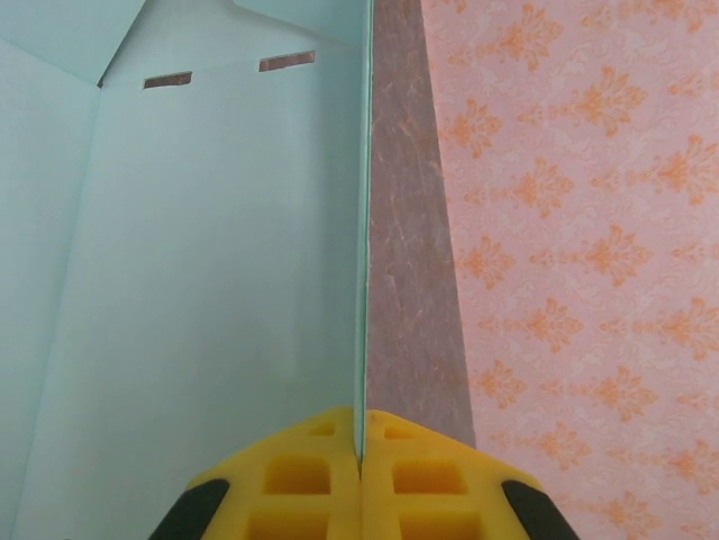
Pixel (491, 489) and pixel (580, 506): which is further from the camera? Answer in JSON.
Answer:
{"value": "pixel (580, 506)"}
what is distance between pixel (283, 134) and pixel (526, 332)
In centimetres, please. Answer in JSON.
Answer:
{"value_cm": 40.3}
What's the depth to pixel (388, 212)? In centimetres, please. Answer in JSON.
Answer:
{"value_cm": 36.0}
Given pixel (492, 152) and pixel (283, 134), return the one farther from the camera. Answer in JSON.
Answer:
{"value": "pixel (492, 152)"}
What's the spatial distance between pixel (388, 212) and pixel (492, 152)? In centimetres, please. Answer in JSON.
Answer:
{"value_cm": 16.2}
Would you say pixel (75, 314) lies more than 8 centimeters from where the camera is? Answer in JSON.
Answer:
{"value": true}
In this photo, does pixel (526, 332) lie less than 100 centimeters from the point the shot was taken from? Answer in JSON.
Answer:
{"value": true}
